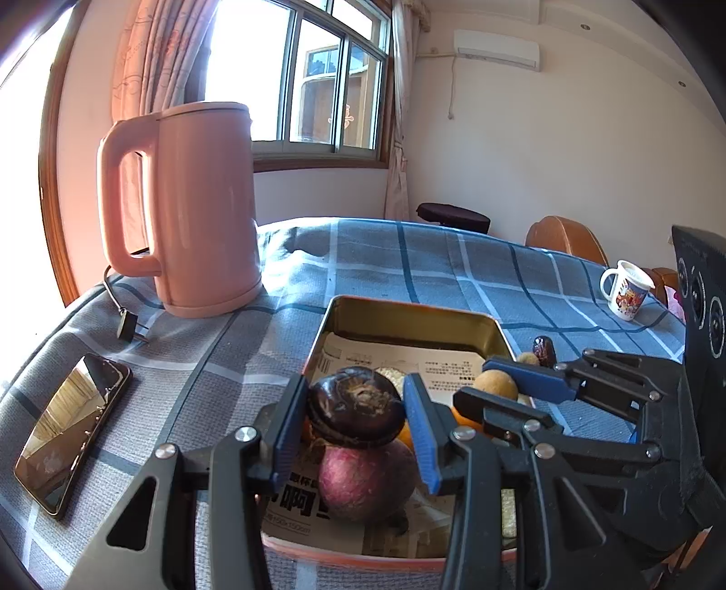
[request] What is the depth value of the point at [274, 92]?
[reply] 105.7 centimeters
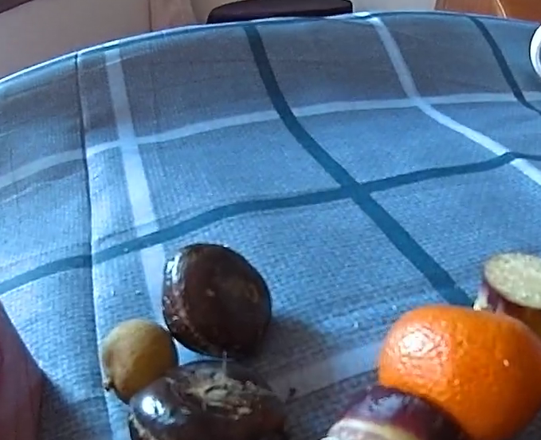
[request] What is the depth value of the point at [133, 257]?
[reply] 21.7 centimeters
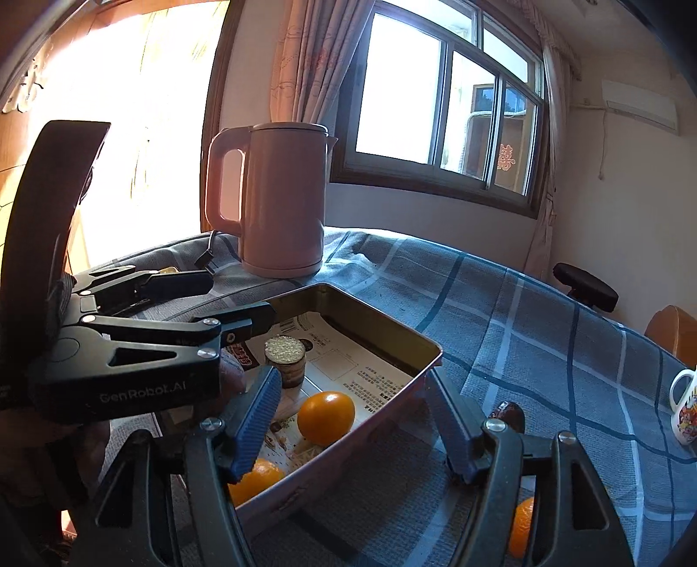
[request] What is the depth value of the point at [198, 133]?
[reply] 79.6 centimeters
